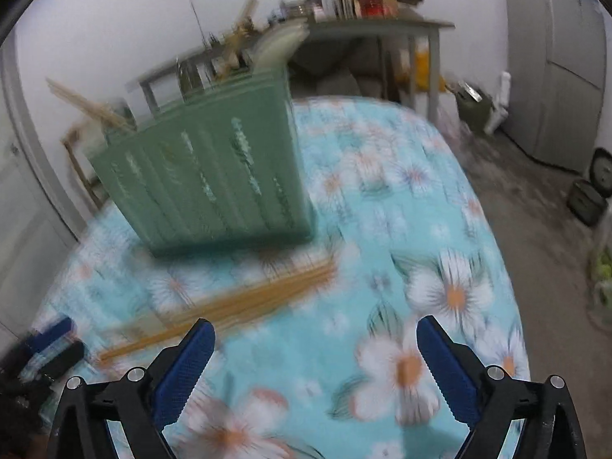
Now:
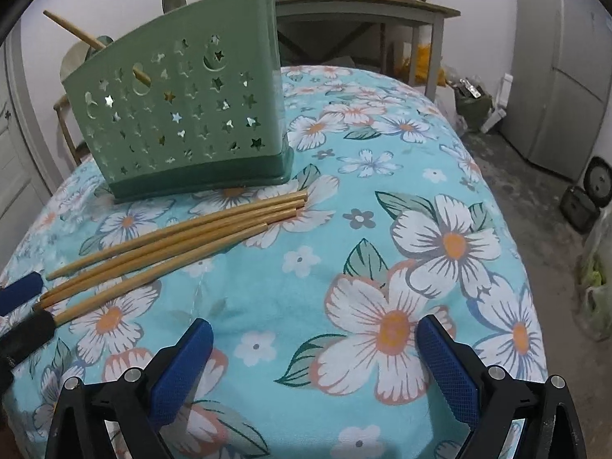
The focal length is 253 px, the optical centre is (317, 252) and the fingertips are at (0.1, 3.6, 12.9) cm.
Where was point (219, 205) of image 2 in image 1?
[258, 268]
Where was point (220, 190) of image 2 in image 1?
[255, 249]
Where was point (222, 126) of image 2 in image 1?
[253, 198]
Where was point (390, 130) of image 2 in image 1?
[400, 182]
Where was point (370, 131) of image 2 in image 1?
[382, 184]
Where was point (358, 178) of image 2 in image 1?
[376, 242]
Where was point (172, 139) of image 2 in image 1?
[206, 209]
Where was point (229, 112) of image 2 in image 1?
[258, 187]
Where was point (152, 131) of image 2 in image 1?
[185, 202]
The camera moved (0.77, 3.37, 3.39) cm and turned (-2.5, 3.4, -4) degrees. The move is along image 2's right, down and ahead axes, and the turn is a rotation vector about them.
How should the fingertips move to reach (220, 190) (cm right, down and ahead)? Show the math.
Same point in image 1: (255, 249)
Lens distortion: too large to triangulate
Depth by eye ~ 17.3 cm
Right of the camera ~ -7.2 cm
Down from the camera ~ -4.6 cm
From the fingertips = (right, down, depth) - fingertips = (-7.2, -4.6, 17.3) - (0.1, 3.6, 12.9) = (-7.3, -8.2, 4.4) cm
Between the fingers? no
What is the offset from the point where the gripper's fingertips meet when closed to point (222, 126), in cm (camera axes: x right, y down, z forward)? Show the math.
Same point in image 1: (253, 198)
Lens distortion: too large to triangulate
Depth by eye ~ 14.5 cm
Right of the camera ~ -6.3 cm
Down from the camera ~ -8.4 cm
From the fingertips = (right, down, depth) - fingertips = (-6.3, -8.4, 14.5) - (0.1, 3.6, 12.9) = (-6.4, -12.0, 1.6) cm
Between the fingers? no
